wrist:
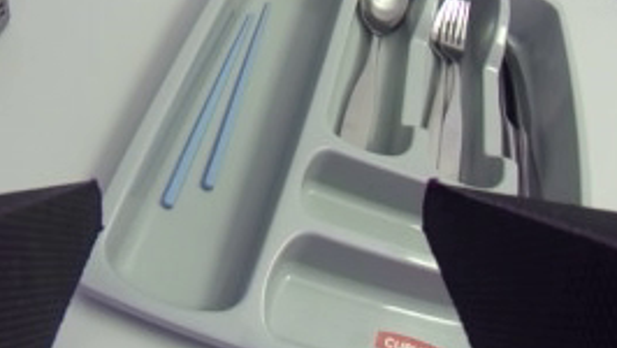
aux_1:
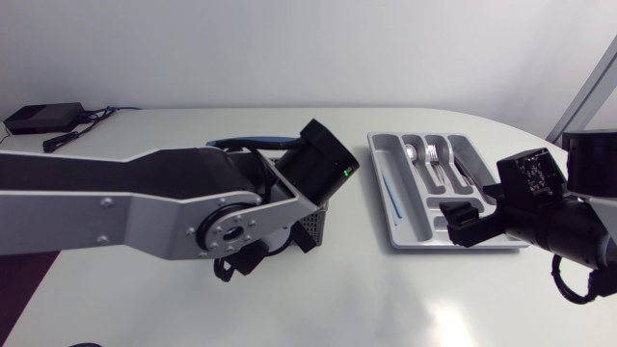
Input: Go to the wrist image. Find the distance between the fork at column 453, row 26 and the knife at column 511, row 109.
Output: 3.6 inches
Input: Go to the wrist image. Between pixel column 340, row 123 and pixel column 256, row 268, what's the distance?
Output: 5.4 inches
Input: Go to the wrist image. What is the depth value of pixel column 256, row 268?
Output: 10.1 inches
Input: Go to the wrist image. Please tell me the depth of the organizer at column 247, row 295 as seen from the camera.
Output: 9.8 inches
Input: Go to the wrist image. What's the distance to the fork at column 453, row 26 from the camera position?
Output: 17.2 inches
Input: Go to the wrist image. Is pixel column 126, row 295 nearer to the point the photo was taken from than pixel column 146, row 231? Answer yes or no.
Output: yes
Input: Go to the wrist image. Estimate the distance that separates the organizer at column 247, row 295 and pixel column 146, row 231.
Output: 3.0 inches
